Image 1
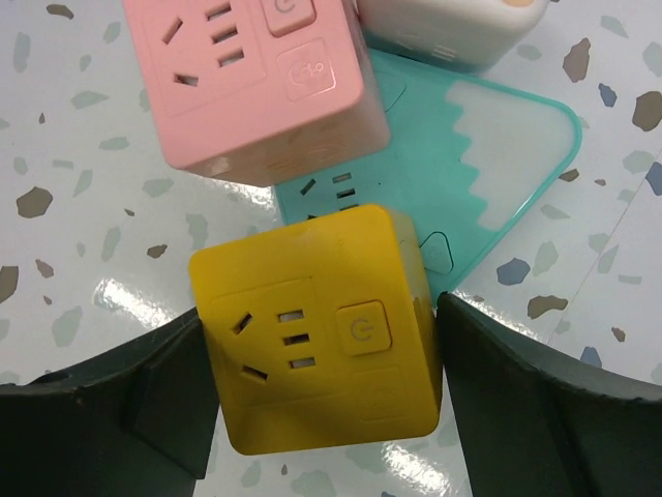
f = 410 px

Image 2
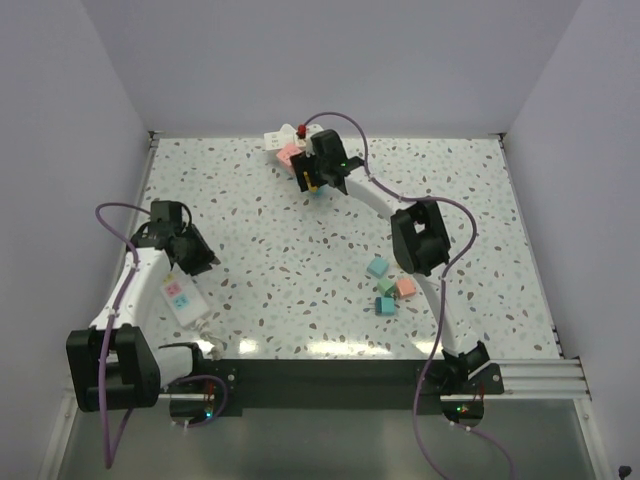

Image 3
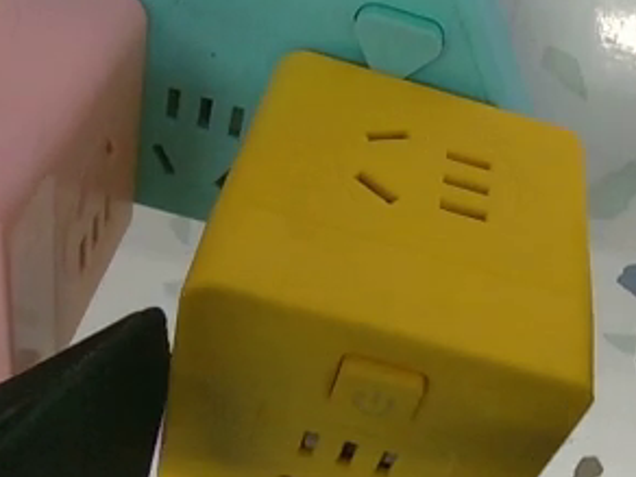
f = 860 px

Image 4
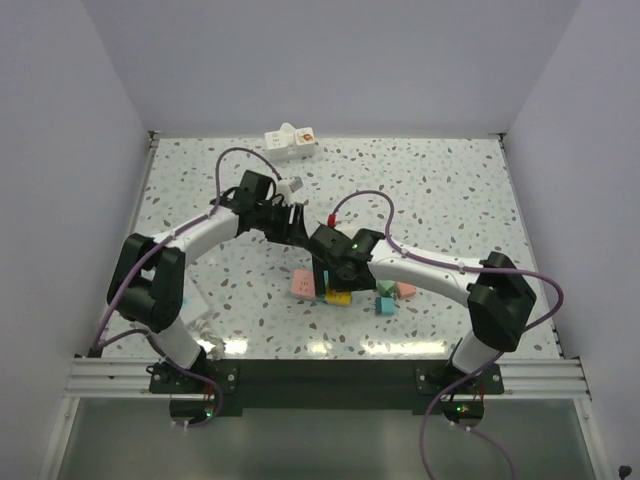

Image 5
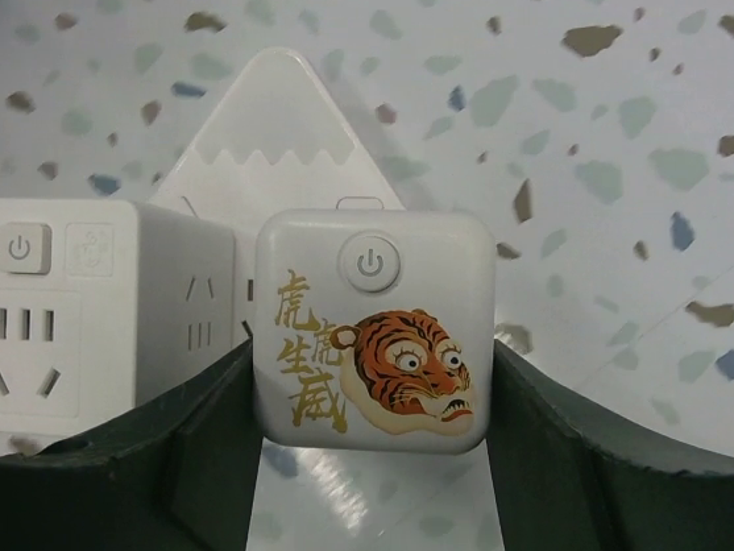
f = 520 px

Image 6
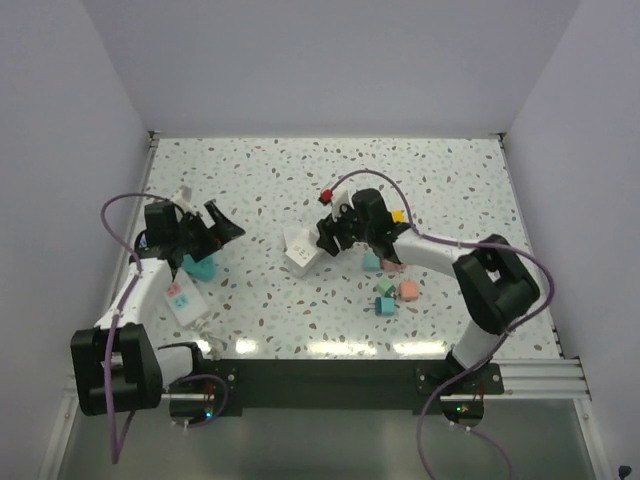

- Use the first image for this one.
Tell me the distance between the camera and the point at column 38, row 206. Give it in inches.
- 8 inches
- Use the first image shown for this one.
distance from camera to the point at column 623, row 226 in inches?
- 7 inches
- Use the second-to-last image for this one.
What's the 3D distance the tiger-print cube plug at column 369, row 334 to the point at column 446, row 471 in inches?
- 5 inches
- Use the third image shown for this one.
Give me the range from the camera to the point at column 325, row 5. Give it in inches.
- 6 inches
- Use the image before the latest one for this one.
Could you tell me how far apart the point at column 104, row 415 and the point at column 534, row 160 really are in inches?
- 7 inches
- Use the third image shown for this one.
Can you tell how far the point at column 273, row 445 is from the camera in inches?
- 5 inches
